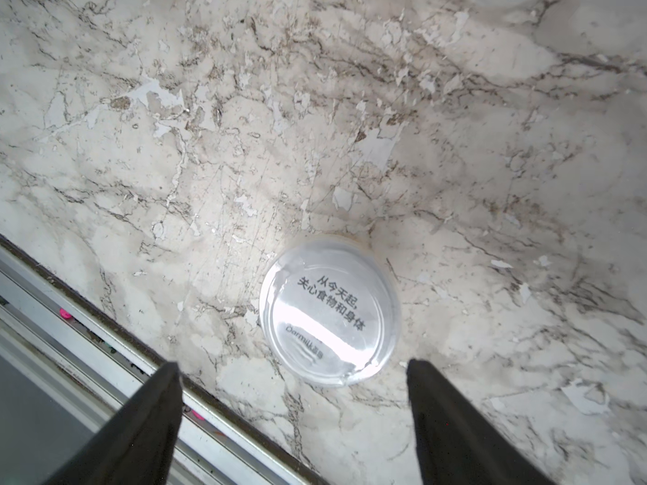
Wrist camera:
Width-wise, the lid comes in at 69 mm.
